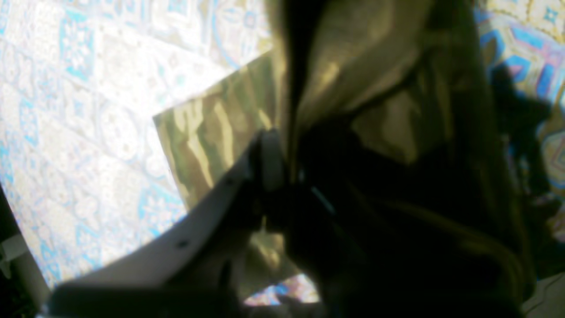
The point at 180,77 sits 24.5 cm from the camera.
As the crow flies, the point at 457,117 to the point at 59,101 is 47.6 cm.
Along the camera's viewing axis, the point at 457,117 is 14.3 cm out.
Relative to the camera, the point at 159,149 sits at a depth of 28.6 cm.
